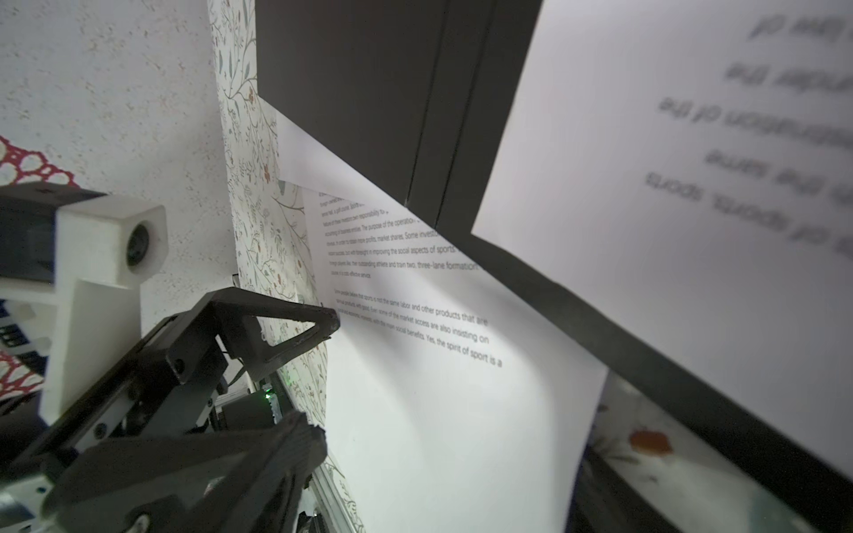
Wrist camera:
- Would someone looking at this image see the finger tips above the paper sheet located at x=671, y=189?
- No.
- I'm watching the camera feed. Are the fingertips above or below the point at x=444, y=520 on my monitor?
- Above.
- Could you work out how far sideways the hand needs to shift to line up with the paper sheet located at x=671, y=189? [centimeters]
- 5.2 centimetres to the right.
